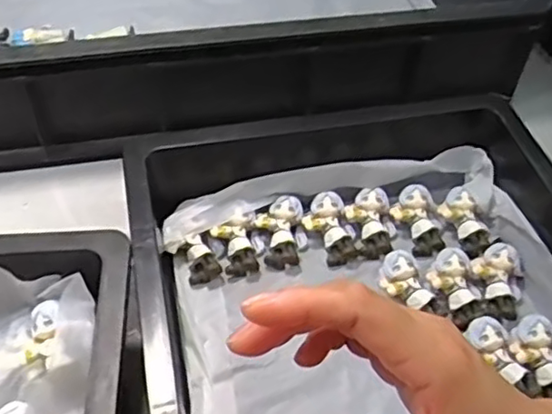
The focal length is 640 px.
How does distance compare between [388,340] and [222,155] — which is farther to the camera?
[222,155]

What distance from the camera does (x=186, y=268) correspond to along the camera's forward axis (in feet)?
1.608

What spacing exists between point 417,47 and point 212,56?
179 mm

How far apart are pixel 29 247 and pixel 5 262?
17 mm

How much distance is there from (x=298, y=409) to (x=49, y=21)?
47.2 centimetres

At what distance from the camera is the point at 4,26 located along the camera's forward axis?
646 millimetres

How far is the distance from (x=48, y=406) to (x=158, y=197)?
0.526 ft

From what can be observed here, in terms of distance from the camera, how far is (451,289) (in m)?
0.466

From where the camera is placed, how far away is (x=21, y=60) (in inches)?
19.03

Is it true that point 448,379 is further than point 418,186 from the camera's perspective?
No

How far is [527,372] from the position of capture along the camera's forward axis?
16.46 inches

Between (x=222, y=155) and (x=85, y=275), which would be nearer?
(x=85, y=275)

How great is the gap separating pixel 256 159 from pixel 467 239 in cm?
18.8

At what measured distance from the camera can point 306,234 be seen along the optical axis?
1.694ft

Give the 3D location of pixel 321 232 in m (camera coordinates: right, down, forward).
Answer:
(0.037, 0.021, 0.514)

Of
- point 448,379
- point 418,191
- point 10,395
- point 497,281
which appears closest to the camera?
point 448,379

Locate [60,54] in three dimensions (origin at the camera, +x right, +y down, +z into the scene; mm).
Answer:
(-163, -115, 487)

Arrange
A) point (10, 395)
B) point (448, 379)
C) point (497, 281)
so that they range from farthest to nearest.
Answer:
point (497, 281) → point (10, 395) → point (448, 379)

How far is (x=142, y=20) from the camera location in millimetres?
683

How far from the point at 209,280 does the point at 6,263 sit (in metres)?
0.145

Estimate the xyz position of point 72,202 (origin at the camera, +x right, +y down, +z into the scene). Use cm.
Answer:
(-17.1, -0.4, 54.2)

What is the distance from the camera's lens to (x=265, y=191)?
0.512 meters

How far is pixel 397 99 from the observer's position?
1.958ft
